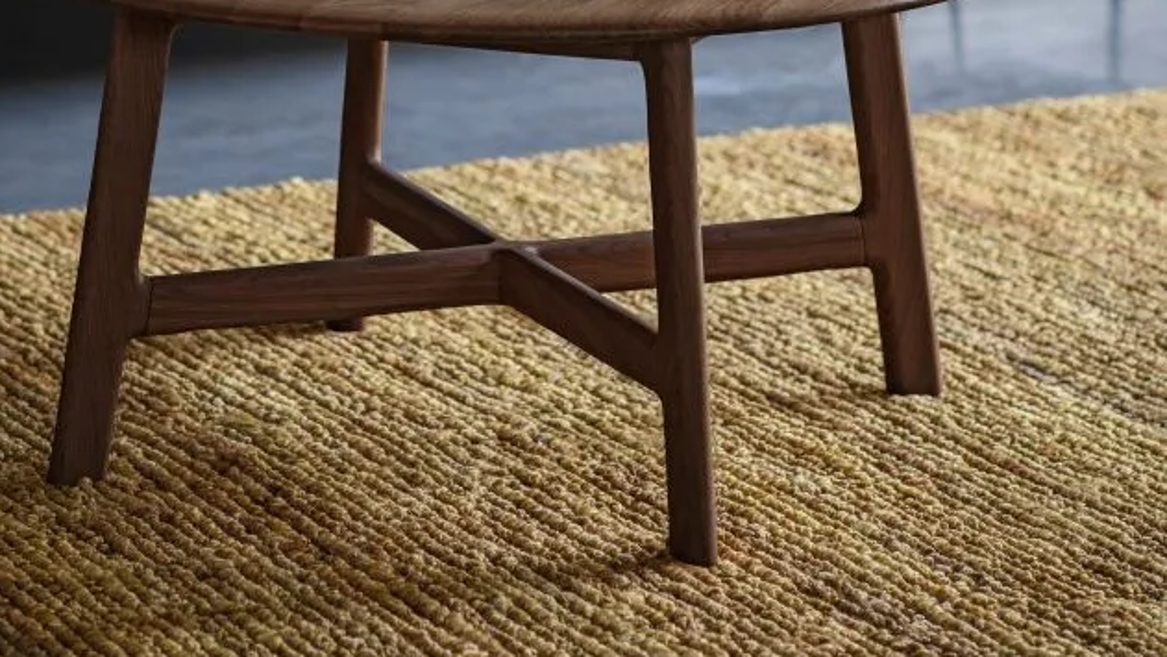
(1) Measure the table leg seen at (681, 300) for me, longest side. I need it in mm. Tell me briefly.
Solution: The estimated length of the table leg seen at (681, 300) is 364 millimeters.
